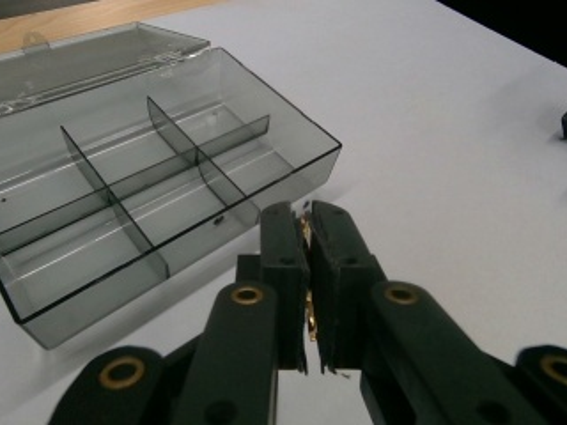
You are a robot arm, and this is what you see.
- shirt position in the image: Not in this picture.
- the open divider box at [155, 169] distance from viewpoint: 0.221 meters.
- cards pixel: No cards in view.
